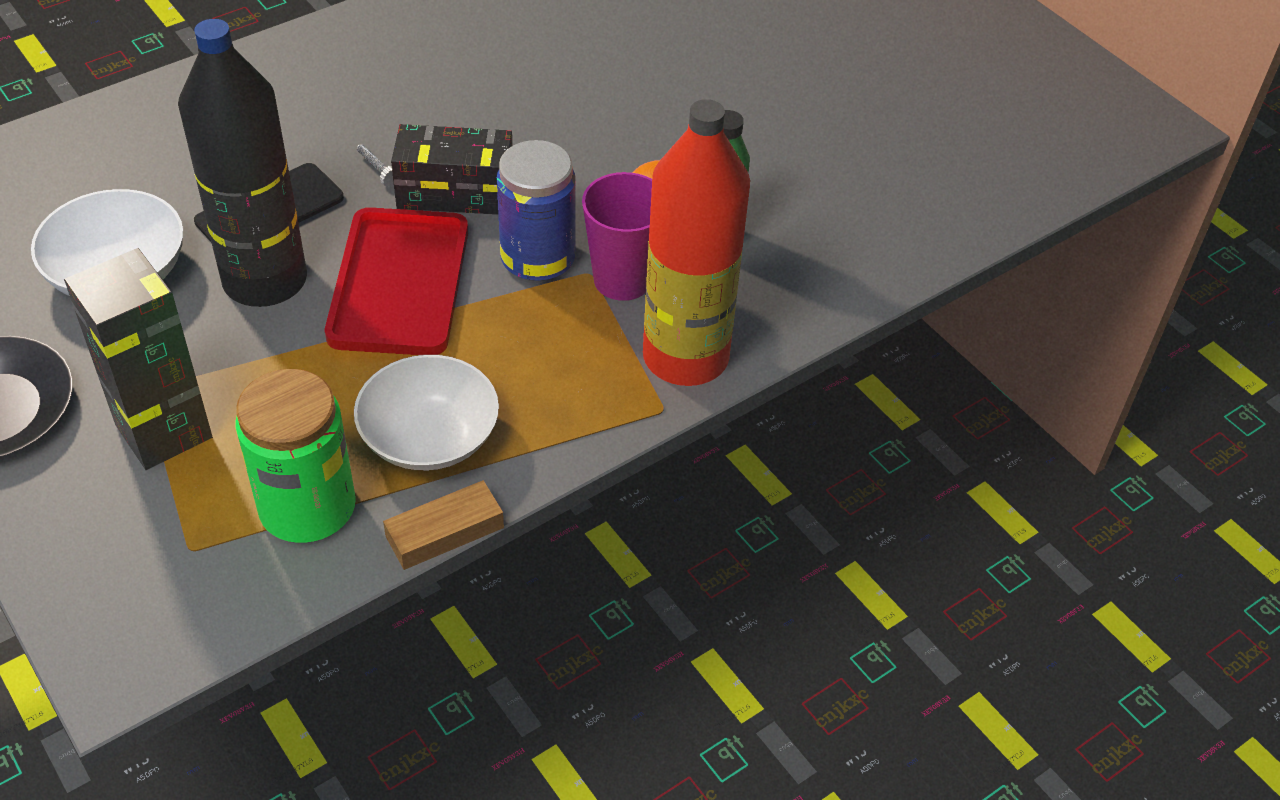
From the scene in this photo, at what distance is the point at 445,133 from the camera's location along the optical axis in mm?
1660

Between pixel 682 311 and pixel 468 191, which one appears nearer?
pixel 682 311

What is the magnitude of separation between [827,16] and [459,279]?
0.641 meters

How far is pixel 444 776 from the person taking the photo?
194.5 cm

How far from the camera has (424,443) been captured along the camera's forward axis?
4.807 feet

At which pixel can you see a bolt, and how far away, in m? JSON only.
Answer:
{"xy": [378, 165], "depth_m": 1.703}

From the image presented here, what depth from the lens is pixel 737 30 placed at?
75.20 inches

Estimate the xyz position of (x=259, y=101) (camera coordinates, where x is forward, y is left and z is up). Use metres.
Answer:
(1.413, 0.348, 0.273)

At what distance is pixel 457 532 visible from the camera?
1.380 metres

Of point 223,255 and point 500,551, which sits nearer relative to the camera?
point 223,255

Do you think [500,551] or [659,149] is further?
[500,551]

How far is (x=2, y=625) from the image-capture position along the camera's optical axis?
2.063m

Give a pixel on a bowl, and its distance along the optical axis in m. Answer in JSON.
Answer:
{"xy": [426, 411], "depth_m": 1.491}

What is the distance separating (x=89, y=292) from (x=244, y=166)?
0.207m

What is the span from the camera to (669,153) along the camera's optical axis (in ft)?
4.476

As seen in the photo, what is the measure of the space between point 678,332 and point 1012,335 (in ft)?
3.243

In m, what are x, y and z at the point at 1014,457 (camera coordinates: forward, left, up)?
(2.311, -0.561, -0.086)

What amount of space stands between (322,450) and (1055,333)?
4.184 ft

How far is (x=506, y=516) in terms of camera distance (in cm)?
142.1
